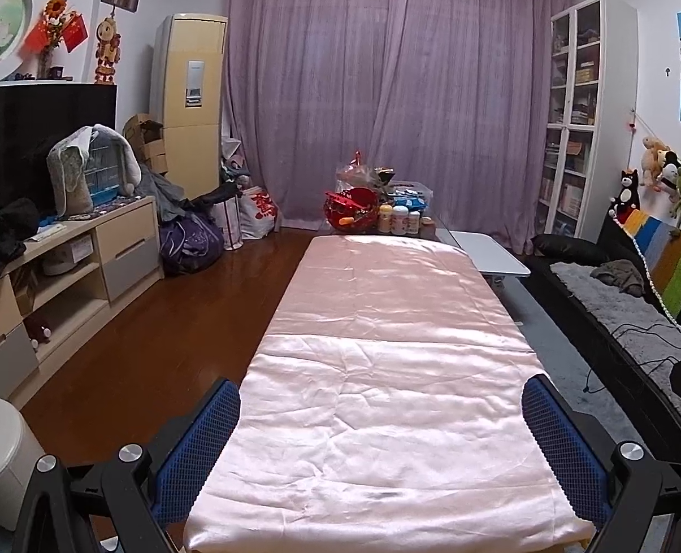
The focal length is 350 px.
1. Depth reading at the surface at x=189, y=543 (cm)? Roughly is fine.
Approximately 27 cm
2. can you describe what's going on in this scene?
it's a lived-in room seen from between two blue-padded gripper fingers, with a long, cloth-covered table in the middle. a low cabinet with a tv runs along the left, and a glass-door bookcase and a sofa with some plush toys are on the right. bags and other clutter are piled near the curtains at the back.
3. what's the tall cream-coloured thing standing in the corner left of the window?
looks like a floor-standing air conditioner
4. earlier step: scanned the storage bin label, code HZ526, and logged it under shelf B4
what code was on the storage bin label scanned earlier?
the code on the storage bin label was HZ526.
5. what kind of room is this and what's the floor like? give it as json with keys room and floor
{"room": "living room", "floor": "shiny reddish-brown wood-look"}
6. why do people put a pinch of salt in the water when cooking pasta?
it seasons the pasta from the inside as it cooks, so it tastes less bland.
7. The pink satin cloth near x=382, y=369 or the red basket near x=351, y=208: which one is farther away from the camera?
The red basket
